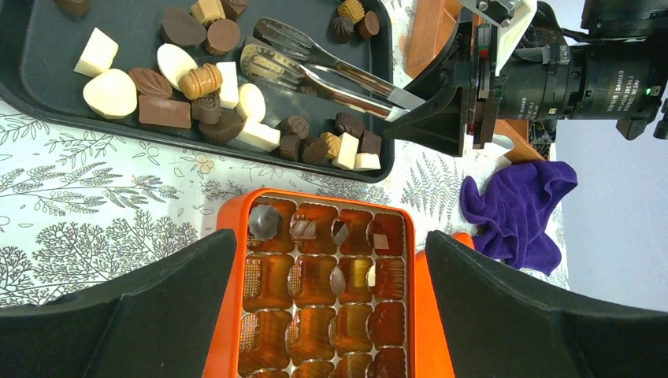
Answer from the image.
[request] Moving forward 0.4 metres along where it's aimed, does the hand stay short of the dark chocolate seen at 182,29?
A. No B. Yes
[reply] A.
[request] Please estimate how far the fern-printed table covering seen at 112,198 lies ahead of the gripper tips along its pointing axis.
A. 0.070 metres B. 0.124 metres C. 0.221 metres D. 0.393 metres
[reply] A.
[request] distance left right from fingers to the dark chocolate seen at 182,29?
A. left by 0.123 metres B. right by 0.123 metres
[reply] A.
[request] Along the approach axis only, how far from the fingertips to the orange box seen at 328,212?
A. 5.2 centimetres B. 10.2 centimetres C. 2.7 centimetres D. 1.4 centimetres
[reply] B.
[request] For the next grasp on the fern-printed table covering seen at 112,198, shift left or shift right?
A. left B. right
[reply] A.
